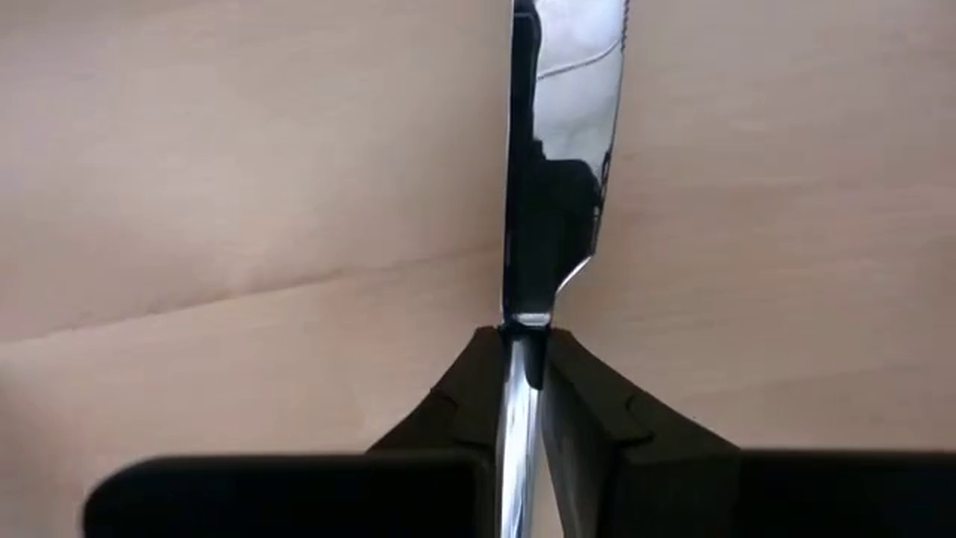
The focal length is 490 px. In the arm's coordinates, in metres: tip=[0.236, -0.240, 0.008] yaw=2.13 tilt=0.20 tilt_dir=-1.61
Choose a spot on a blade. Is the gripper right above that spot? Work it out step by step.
Blade: at (520, 332)
Going straight down, the gripper lands at: (527, 330)
Gap right in the picture: about 0.000 m
Gap up in the picture: about 0.007 m
Picture right, in the arm's axes = (cos(yaw), sin(yaw)) = (cos(2.13), sin(2.13)) = (-0.531, 0.848)
Picture up, in the arm's axes = (-sin(yaw), cos(yaw)) = (-0.848, -0.531)
Move = gap right * picture right + gap up * picture up = 0.000 * (-0.531, 0.848) + 0.007 * (-0.848, -0.531) = (-0.006, -0.004) m
New position = tip + move = (0.236, -0.240) + (-0.006, -0.004) = (0.230, -0.244) m
Distance to move = sqrt((-0.006)^2 + (-0.004)^2) = 0.007 m
Lined up (within 0.02 m)? 0.007 < 0.02, so yes
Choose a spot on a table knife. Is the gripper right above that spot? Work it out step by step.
Table knife: at (565, 150)
Going straight down, the gripper lands at: (527, 330)
Gap right in the picture: about 0.007 m
Gap up in the picture: about 0.044 m
Picture right, in the arm's axes = (cos(yaw), sin(yaw)) = (cos(2.13), sin(2.13)) = (-0.531, 0.848)
Picture up, in the arm's axes = (-sin(yaw), cos(yaw)) = (-0.848, -0.531)
Move = gap right * picture right + gap up * picture up = 0.007 * (-0.531, 0.848) + 0.044 * (-0.848, -0.531) = (-0.041, -0.017) m
New position = tip + move = (0.236, -0.240) + (-0.041, -0.017) = (0.195, -0.257) m
Distance to move = sqrt((-0.041)^2 + (-0.017)^2) = 0.044 m
Lined up (within 0.02 m)? 0.044 >= 0.02, so no
